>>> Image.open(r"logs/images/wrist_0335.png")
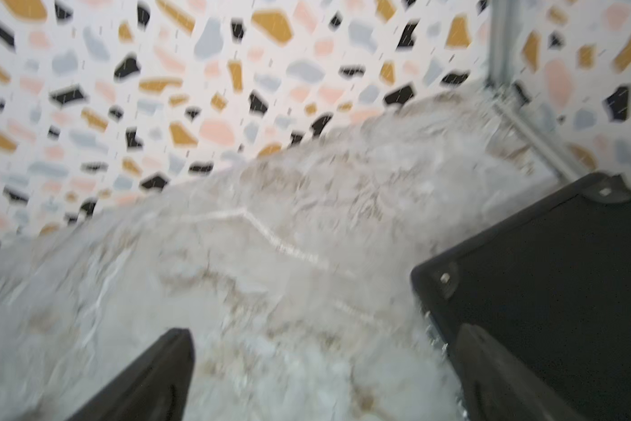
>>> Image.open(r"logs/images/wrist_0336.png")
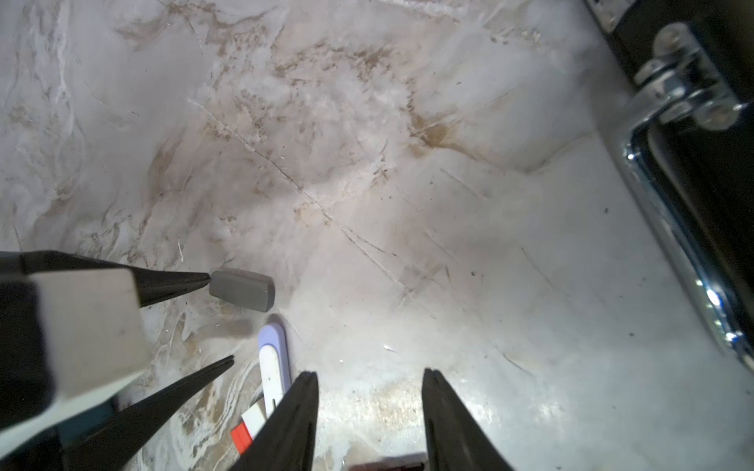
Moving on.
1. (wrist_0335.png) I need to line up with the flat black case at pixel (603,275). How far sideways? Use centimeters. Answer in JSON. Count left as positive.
{"left_cm": -20.1}
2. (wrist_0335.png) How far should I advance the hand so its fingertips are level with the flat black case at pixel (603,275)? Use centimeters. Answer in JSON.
{"result_cm": 10.5}
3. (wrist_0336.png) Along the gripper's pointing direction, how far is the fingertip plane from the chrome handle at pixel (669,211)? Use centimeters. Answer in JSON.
{"result_cm": 3.6}
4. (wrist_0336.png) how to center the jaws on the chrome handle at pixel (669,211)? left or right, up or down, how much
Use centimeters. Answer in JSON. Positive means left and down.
{"left_cm": -11.8, "down_cm": -4.8}
